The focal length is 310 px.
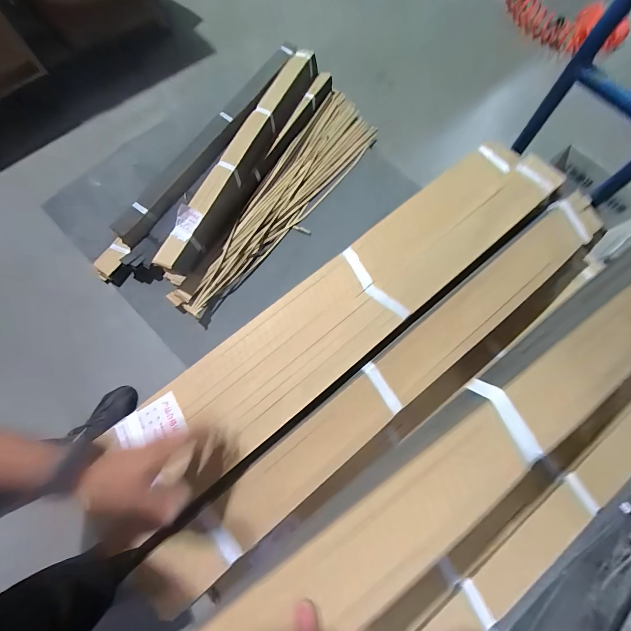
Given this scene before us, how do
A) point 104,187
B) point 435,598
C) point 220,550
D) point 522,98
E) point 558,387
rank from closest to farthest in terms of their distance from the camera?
1. point 558,387
2. point 220,550
3. point 435,598
4. point 104,187
5. point 522,98

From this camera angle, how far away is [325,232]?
1.145 meters

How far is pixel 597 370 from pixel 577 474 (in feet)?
1.314

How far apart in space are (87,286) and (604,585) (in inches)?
71.27

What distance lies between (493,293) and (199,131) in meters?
1.183

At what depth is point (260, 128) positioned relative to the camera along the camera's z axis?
1.085 meters

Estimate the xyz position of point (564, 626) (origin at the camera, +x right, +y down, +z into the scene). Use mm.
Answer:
(617, 770, 777)

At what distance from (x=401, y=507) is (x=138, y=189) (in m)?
1.158

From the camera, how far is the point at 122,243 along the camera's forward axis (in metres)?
1.036

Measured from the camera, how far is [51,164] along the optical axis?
3.798ft

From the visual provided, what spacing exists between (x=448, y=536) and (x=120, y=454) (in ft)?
1.224

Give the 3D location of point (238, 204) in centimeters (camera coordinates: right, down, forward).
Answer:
(-26.7, -38.2, 108.1)

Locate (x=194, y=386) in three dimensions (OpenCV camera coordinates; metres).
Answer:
(-0.208, 0.122, 0.542)

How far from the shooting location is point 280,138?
117.9 centimetres

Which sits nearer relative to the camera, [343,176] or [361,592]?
[361,592]

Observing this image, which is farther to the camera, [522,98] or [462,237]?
[522,98]

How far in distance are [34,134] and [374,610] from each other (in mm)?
1665

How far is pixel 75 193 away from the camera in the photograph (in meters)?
1.133

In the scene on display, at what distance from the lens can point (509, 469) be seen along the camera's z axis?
1.151ft

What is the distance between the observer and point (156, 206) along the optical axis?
100.5cm

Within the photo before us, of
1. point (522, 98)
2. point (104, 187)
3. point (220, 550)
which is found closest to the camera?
point (220, 550)

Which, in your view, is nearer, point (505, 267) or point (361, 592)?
point (361, 592)

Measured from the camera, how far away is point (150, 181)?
104.0 centimetres
